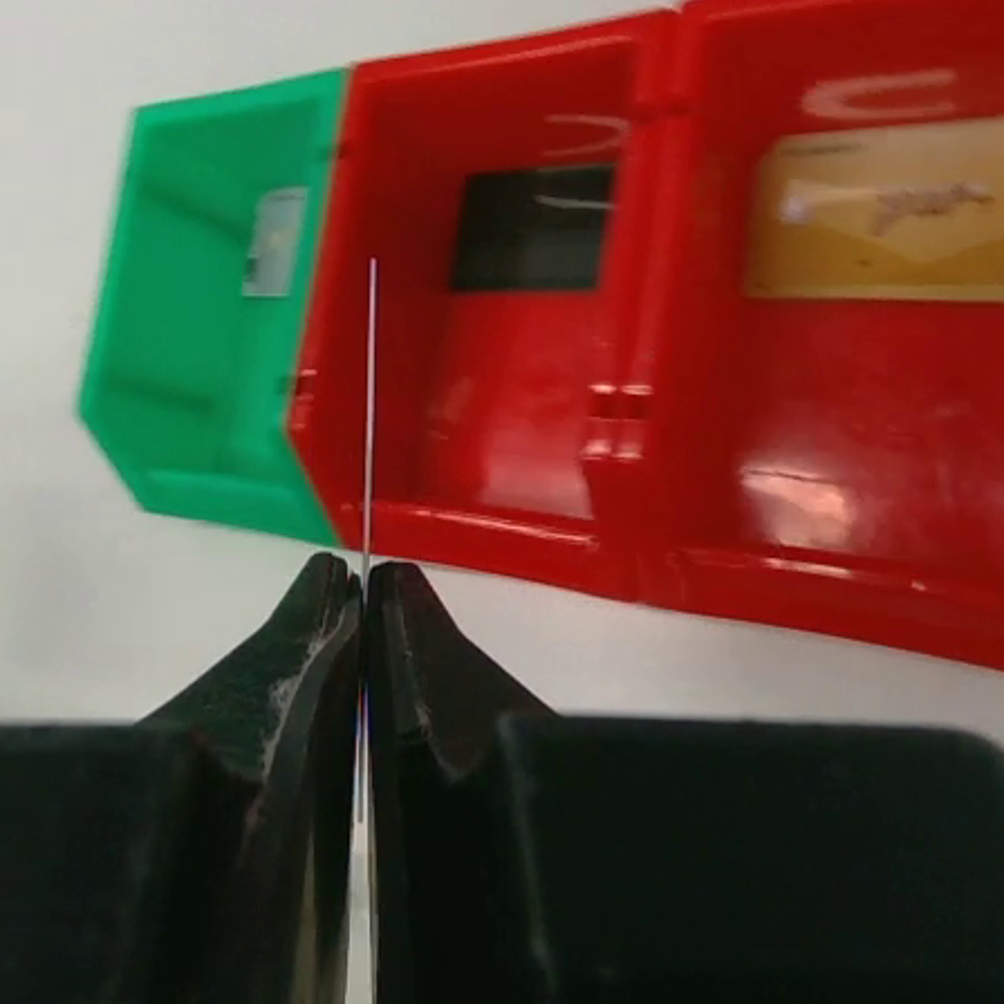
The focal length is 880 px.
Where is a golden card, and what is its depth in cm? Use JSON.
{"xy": [910, 207], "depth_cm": 28.6}
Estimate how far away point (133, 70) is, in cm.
53.6
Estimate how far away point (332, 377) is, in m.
0.324
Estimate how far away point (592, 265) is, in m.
0.345
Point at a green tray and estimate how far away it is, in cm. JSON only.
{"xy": [149, 352], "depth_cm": 40.9}
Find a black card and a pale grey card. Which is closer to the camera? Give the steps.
Black card: at (532, 231), depth ~ 36.0 cm
Pale grey card: at (274, 245), depth ~ 43.7 cm
Depths: 36.0 < 43.7
Answer: black card
